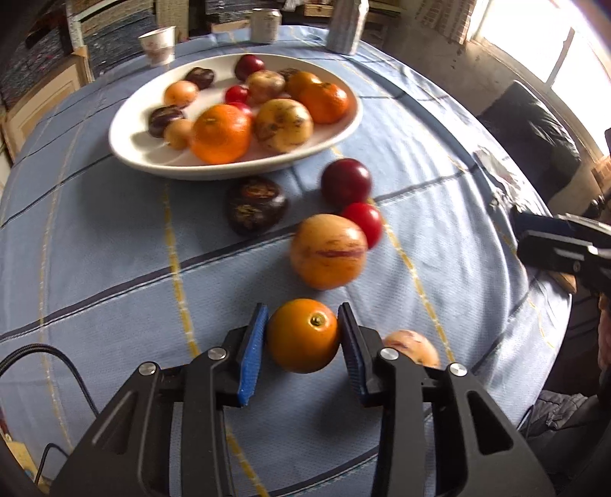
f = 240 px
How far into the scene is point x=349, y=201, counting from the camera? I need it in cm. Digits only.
15.8
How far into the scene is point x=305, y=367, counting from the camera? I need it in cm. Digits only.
9.9
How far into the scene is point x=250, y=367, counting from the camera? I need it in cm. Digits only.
7.7
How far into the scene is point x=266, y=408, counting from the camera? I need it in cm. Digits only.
11.3
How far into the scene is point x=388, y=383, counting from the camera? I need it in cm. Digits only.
6.6
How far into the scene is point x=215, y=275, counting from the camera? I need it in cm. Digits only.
14.3
